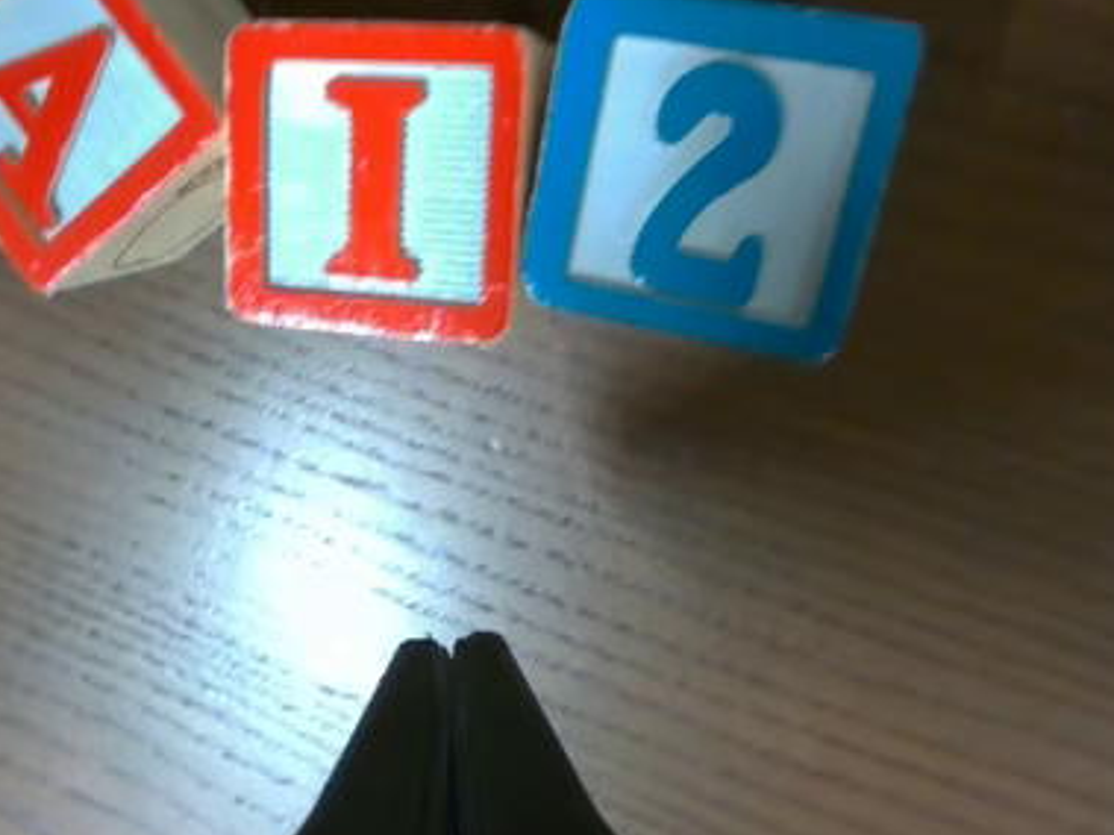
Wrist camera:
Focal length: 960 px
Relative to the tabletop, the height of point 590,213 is 3 cm.
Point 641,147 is 3 cm above the tabletop.
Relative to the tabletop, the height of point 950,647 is 0 cm.
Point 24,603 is 0 cm above the tabletop.
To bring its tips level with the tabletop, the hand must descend 4 cm.
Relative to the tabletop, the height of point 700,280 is 3 cm.
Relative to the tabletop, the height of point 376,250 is 3 cm.
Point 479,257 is 3 cm above the tabletop.
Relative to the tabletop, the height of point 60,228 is 3 cm.
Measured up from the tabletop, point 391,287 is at 3 cm.
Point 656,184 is 3 cm above the tabletop.
